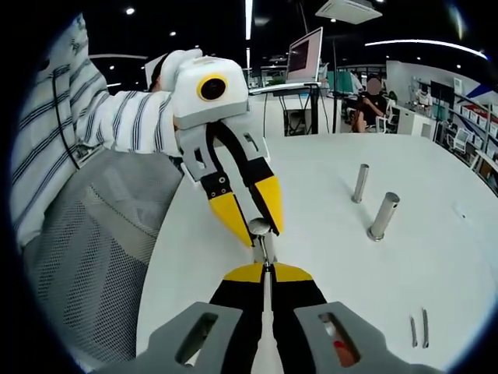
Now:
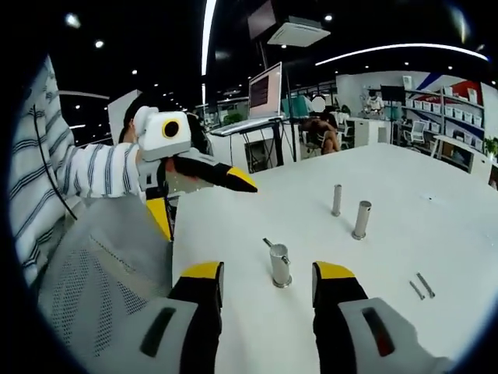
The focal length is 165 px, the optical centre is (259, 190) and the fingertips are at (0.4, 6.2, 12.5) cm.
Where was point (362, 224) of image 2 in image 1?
[382, 222]
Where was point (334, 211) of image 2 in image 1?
[355, 196]
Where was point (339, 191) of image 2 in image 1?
[365, 173]
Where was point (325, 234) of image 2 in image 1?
[337, 222]
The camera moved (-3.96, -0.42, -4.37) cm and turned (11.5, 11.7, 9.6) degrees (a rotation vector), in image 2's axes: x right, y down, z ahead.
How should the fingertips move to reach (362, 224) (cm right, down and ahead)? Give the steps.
Match in image 1: (382, 222)
Lens distortion: too large to triangulate
Depth by eye ≈ 22.0 cm
Right of the camera ≈ 16.2 cm
Down from the camera ≈ 5.4 cm
From the fingertips = (right, down, depth) − fingertips = (16.2, 5.4, 22.0) − (0.4, 6.2, 12.5) = (15.8, -0.8, 9.5) cm
Between the fingers? no
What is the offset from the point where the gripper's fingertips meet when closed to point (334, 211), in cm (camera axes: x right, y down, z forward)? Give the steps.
Match in image 1: (355, 196)
Lens distortion: too large to triangulate
Depth by eye ≈ 29.9 cm
Right of the camera ≈ 14.7 cm
Down from the camera ≈ 4.1 cm
From the fingertips = (right, down, depth) − fingertips = (14.7, 4.1, 29.9) − (0.4, 6.2, 12.5) = (14.3, -2.1, 17.4) cm
Between the fingers? no
